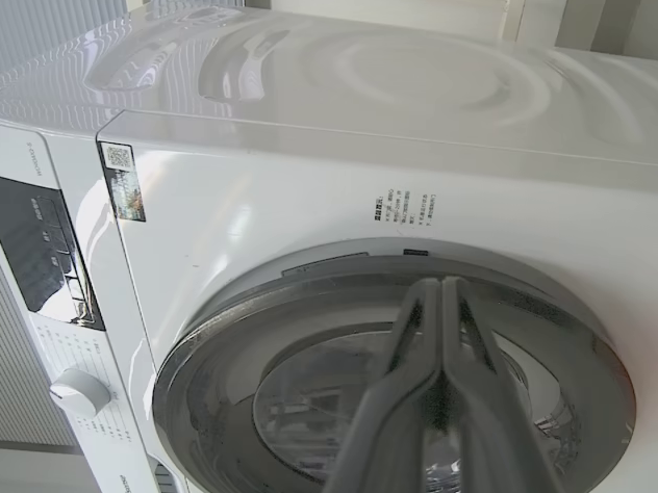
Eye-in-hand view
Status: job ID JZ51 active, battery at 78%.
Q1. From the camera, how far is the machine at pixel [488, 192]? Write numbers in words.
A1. Thirty-nine centimetres.

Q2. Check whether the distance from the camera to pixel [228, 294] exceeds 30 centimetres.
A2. Yes.

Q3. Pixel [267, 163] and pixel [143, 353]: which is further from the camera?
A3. Pixel [143, 353].

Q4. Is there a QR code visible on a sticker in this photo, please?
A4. Yes, there is.

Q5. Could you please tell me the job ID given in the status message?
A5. The job ID is JZ51.

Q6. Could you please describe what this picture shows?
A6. A white front-loading washing machine with a round door, a dark display panel and a dial is seen turned on its side in the frame, with a grey gripper in front of it.

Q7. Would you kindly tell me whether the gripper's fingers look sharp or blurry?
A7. Rather blurry.

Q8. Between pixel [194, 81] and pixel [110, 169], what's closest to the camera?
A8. Pixel [110, 169].

